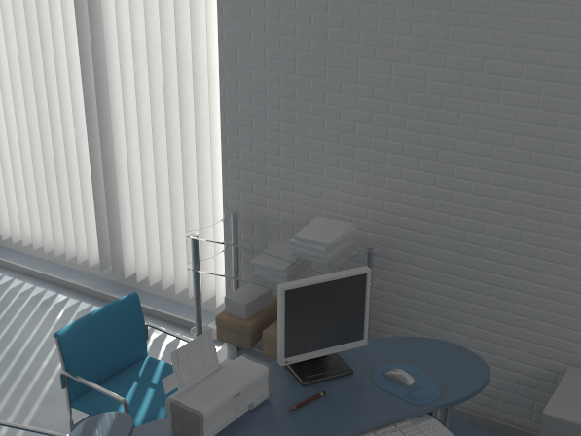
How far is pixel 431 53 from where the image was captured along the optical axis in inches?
149

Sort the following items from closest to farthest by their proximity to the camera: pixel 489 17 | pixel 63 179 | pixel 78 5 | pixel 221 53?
1. pixel 489 17
2. pixel 221 53
3. pixel 78 5
4. pixel 63 179

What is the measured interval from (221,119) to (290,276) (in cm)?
94

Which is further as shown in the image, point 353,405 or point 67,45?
point 67,45

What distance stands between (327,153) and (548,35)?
3.87 ft

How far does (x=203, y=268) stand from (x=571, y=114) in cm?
187

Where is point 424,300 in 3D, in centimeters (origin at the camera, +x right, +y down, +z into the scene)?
(65, 40, 421)

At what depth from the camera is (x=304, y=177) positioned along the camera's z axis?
14.3ft

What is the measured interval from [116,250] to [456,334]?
2.26 meters

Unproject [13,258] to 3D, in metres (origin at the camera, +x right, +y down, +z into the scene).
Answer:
(-1.94, 0.28, 5.97)

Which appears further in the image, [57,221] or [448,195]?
[57,221]

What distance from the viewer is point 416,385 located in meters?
3.21

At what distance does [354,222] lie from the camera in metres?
4.28

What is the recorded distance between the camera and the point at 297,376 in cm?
323

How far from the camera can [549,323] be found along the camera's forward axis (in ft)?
12.8

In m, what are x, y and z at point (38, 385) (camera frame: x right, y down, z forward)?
(-1.34, 0.89, 4.52)

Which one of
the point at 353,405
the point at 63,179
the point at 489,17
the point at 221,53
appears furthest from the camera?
the point at 63,179

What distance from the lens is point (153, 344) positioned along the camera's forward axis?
4927 mm

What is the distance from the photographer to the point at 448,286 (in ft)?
13.5

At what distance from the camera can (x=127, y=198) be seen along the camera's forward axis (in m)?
5.20

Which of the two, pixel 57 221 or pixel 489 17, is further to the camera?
pixel 57 221

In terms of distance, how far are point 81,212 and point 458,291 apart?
2.55m

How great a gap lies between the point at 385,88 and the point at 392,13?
1.08ft
